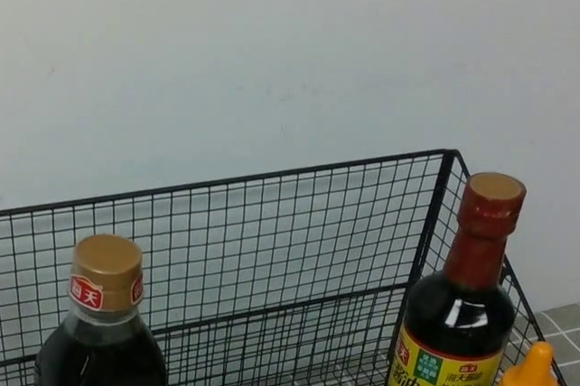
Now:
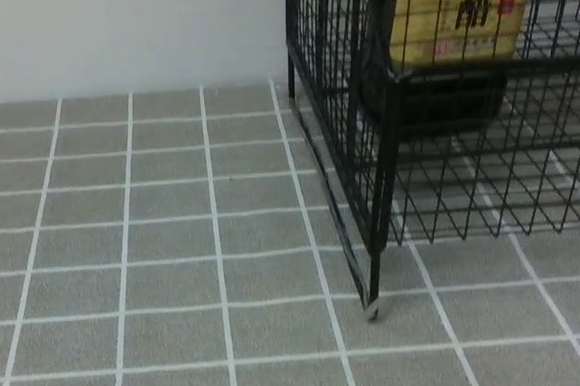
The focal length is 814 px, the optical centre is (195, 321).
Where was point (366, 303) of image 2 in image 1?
out of view
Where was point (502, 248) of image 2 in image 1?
out of view
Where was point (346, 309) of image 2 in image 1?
out of view
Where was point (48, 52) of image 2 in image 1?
out of view
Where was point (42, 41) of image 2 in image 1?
out of view
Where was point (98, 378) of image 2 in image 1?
out of view
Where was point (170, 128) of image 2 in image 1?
out of view
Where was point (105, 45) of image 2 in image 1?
out of view
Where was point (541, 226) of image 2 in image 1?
out of view
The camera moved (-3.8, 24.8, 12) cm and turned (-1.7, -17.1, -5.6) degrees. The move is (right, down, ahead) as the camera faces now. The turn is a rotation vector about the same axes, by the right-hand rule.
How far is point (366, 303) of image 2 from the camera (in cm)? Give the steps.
In image 1: out of view, so can't triangulate
Estimated depth ≈ 36.5 cm
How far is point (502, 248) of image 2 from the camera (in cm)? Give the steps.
In image 1: out of view, so can't triangulate
Estimated depth ≈ 39.8 cm
